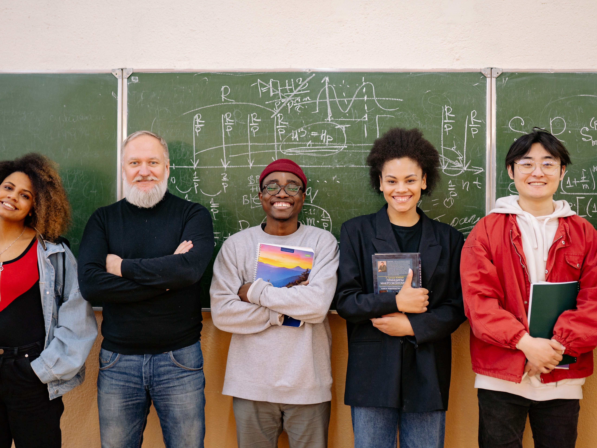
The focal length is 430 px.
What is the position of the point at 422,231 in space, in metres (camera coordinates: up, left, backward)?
(-0.04, -0.67, -2.25)

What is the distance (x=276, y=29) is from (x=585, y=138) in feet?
6.96

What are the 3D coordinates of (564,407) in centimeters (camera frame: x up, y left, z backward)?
(-88, -128, -196)

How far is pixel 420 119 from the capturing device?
8.82ft

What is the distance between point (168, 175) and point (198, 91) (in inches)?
24.5

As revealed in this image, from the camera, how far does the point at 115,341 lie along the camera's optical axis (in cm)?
233

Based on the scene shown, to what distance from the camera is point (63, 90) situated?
9.58 ft

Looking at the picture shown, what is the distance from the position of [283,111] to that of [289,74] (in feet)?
0.80

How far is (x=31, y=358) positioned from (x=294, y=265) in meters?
1.38

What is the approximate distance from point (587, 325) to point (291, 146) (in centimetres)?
191

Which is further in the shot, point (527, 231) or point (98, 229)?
point (98, 229)

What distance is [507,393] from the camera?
1.99 m

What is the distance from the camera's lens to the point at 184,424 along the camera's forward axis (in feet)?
7.61

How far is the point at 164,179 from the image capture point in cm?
252

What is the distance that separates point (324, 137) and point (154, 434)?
2203 millimetres

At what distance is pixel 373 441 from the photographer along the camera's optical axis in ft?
7.01

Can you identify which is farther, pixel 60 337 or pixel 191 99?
pixel 191 99

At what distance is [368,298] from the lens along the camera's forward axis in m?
2.08

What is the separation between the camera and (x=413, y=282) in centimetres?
213

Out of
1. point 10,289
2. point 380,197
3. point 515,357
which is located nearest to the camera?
point 515,357

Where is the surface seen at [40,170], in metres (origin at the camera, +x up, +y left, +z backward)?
(0.29, 1.38, -2.43)

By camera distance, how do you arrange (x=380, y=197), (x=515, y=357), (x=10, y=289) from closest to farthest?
1. (x=515, y=357)
2. (x=10, y=289)
3. (x=380, y=197)

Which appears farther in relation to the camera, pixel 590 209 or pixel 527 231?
pixel 590 209
